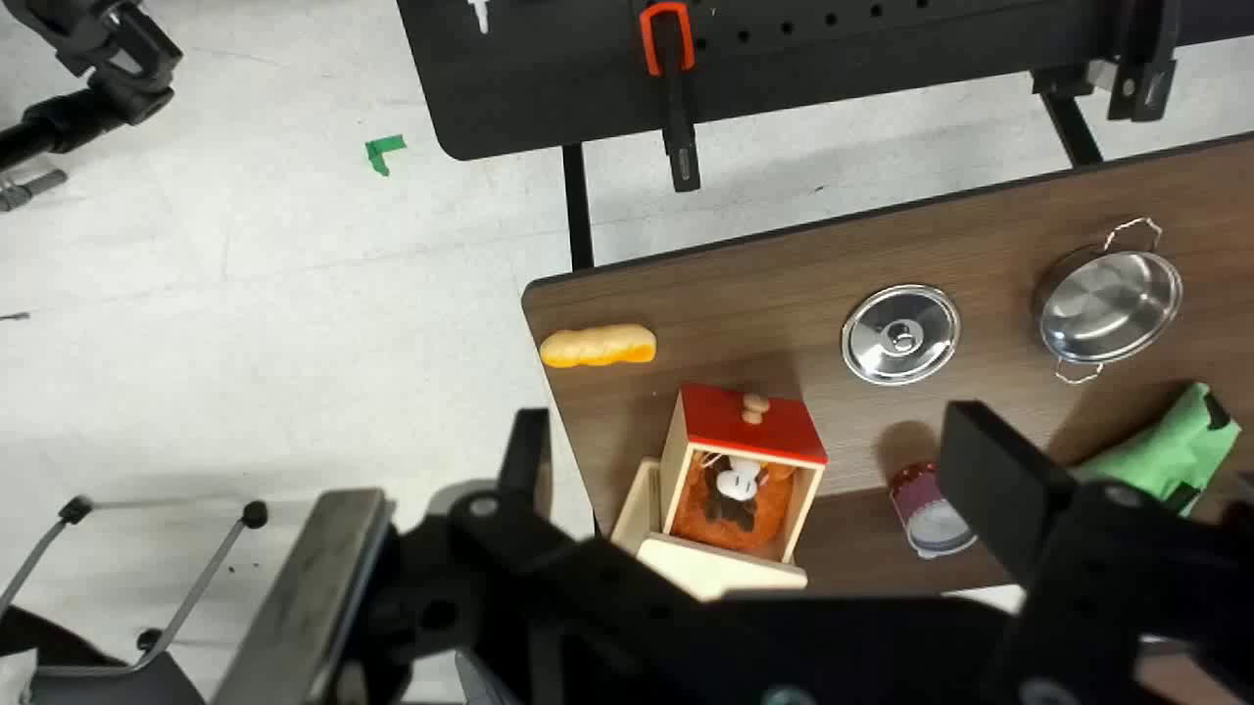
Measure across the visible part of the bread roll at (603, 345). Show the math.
True span ≈ 10.6 cm
Edge pixels: (538, 350), (657, 342)
Span in the image = √((657 - 538)² + (350 - 342)²) = 119 px
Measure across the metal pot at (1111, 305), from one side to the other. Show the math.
True span ≈ 9.3 cm
Edge pixels: (1079, 250), (1136, 352)
Span in the image = √((1136 - 1079)² + (352 - 250)²) = 117 px
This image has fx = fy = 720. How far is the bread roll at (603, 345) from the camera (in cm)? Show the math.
Distance from the camera = focal length × true span / span in the image = 720 × 10.6 / 119 = 64.1 cm
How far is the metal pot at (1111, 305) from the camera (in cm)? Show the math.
Distance from the camera = focal length × true span / span in the image = 720 × 9.3 / 117 = 57.2 cm
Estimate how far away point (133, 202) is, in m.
1.372
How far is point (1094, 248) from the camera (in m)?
0.563
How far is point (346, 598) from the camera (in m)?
0.092
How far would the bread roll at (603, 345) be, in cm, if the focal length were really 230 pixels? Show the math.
Distance from the camera = focal length × true span / span in the image = 230 × 10.6 / 119 = 20.5 cm
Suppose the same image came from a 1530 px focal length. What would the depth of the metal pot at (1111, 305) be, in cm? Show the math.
Distance from the camera = focal length × true span / span in the image = 1530 × 9.3 / 117 = 121.6 cm
